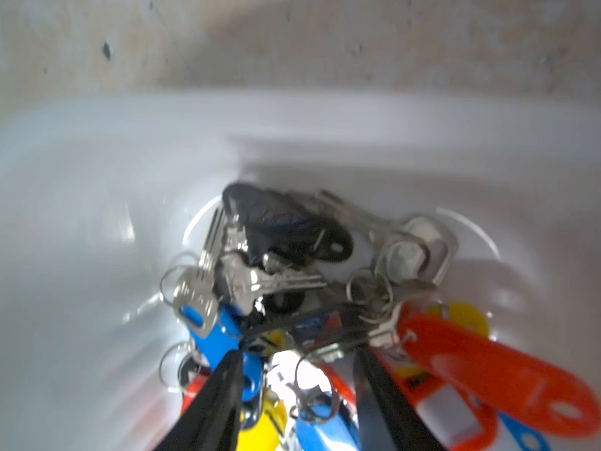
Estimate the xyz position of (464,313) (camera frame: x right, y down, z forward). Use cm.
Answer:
(6.0, 3.0, 9.6)

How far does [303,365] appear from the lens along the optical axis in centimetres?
10.2

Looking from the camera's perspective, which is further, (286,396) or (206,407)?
(286,396)

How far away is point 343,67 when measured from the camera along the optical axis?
8.9 cm

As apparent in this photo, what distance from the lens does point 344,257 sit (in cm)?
9.7

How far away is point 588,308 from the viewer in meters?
0.092

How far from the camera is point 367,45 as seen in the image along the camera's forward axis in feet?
0.285

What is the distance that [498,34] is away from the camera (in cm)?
8.1

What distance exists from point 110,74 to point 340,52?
0.096 meters

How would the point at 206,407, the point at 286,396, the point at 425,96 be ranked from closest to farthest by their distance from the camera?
the point at 206,407, the point at 425,96, the point at 286,396

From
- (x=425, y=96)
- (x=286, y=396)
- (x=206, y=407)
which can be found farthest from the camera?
(x=286, y=396)

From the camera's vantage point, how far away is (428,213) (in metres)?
0.094

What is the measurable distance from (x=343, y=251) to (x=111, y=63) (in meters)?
0.122

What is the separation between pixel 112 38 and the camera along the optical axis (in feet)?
0.330

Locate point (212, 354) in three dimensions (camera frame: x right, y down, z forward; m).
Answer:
(-0.036, 0.049, 0.101)

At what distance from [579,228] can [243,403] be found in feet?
0.427

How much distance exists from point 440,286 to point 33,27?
199 millimetres

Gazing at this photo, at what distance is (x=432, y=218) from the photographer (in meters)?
0.094

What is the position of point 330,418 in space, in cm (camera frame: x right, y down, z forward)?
(1.2, 7.1, 10.2)

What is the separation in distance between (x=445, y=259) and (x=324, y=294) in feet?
0.150

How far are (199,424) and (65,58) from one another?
0.478 feet

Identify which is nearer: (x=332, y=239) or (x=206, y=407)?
(x=206, y=407)

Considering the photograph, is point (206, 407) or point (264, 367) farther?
point (264, 367)
